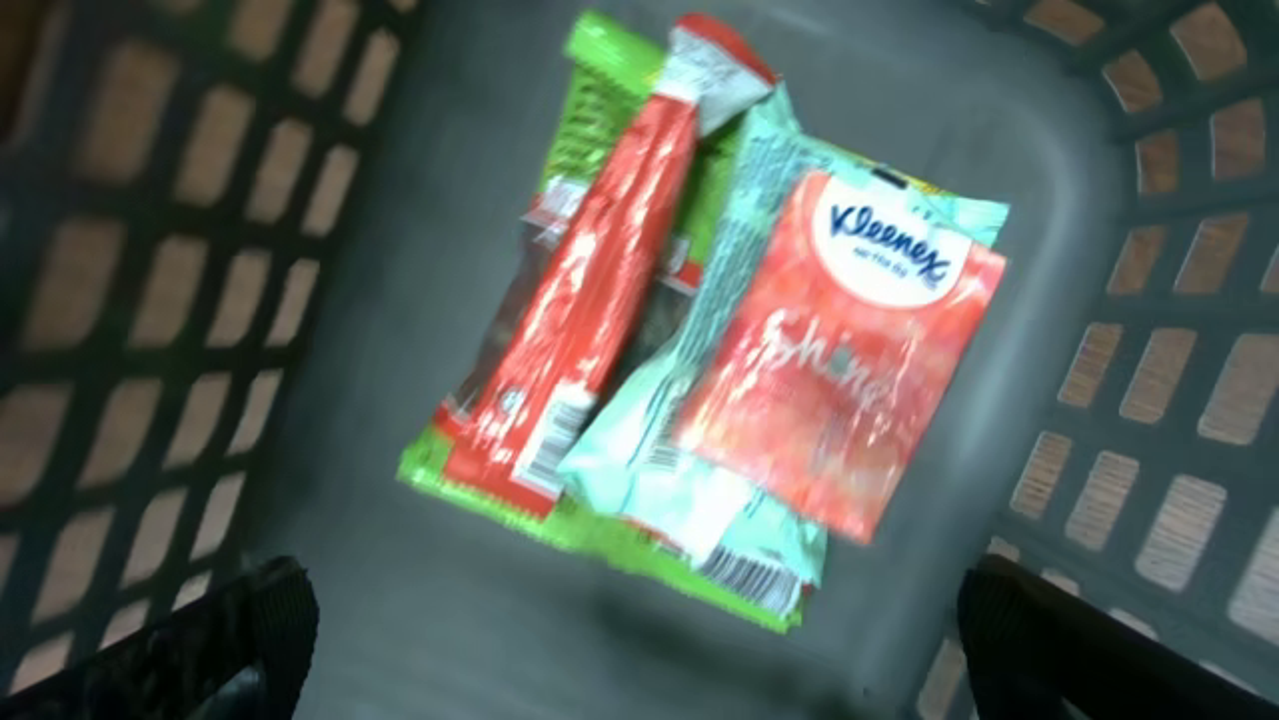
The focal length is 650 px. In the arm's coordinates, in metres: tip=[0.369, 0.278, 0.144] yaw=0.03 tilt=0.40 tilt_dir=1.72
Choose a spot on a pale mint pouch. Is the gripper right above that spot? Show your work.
Pale mint pouch: pixel (642, 481)
Where the gripper would land: (651, 468)
Gap right in the image ≈ -0.002 m
Gap up in the image ≈ -0.004 m
Image right, in the arm's axes = (cos(yaw), sin(yaw)) = (cos(0.03), sin(0.03)) = (1.000, 0.030)
Image up, in the arm's axes = (-sin(yaw), cos(yaw)) = (-0.030, 1.000)
Move = gap right * image right + gap up * image up = -0.002 * (1.000, 0.030) + (-0.004) * (-0.030, 1.000) = (-0.002, -0.004) m
Goal = tip + move = (0.369, 0.278) + (-0.002, -0.004) = (0.367, 0.274) m
Distance to move = sqrt((-0.002)^2 + (-0.004)^2) = 0.004 m
Lined up (within 0.02 m)? 0.004 < 0.02, so yes
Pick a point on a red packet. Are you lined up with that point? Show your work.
Red packet: pixel (810, 409)
Where the gripper would land: (651, 468)
Gap right in the image ≈ 0.037 m
Gap up in the image ≈ 0.020 m
Image right, in the arm's axes = (cos(yaw), sin(yaw)) = (cos(0.03), sin(0.03)) = (1.000, 0.030)
Image up, in the arm's axes = (-sin(yaw), cos(yaw)) = (-0.030, 1.000)
Move = gap right * image right + gap up * image up = 0.037 * (1.000, 0.030) + 0.020 * (-0.030, 1.000) = (0.036, 0.021) m
Goal = tip + move = (0.369, 0.278) + (0.036, 0.021) = (0.405, 0.299) m
Distance to move = sqrt(0.036^2 + 0.021^2) = 0.042 m
Lined up (within 0.02 m)? 0.042 >= 0.02, so no
